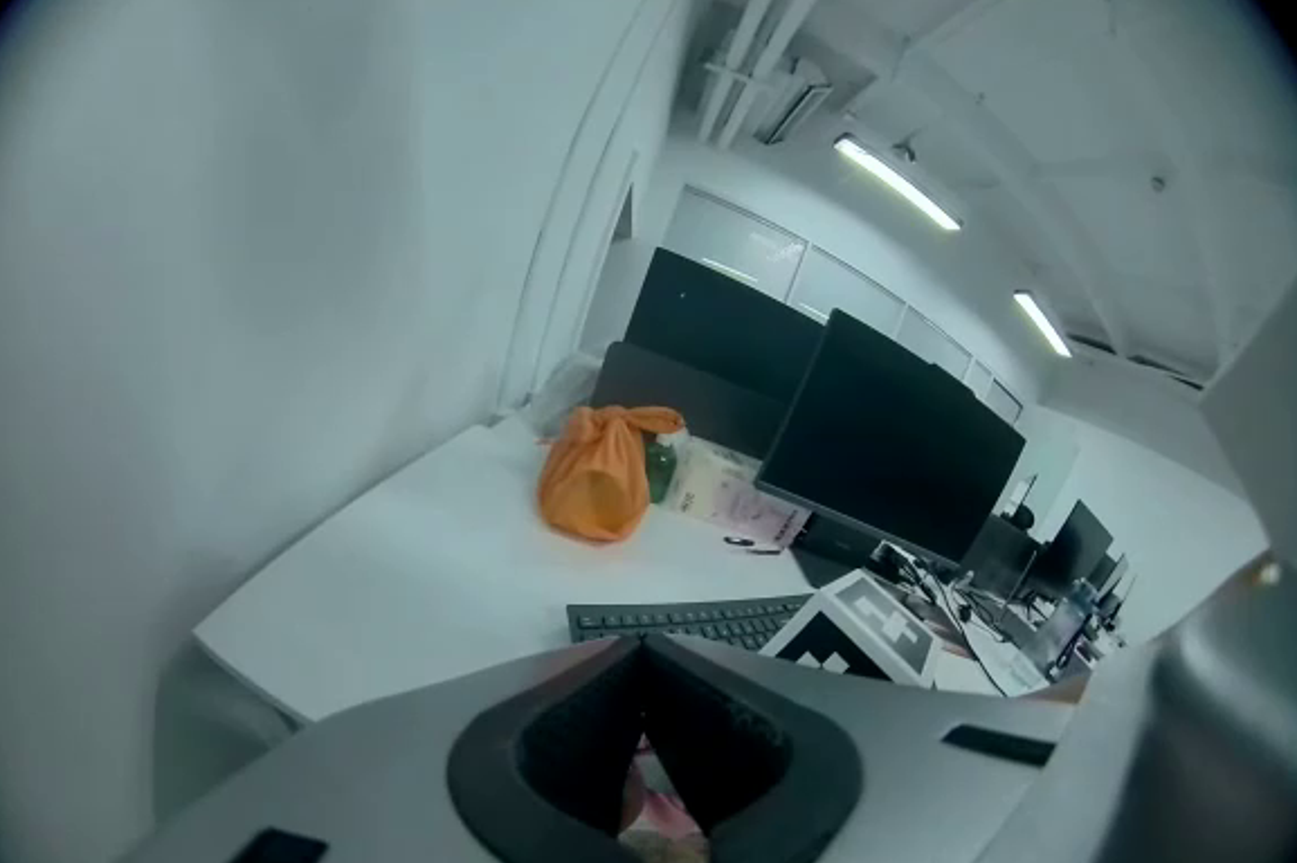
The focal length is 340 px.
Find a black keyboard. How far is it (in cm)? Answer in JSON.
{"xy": [747, 623], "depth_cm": 36.9}
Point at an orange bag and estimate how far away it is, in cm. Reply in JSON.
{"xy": [592, 493], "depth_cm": 42.1}
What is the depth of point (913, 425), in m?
0.493
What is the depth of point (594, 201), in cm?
98.2
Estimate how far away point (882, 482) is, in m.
0.530
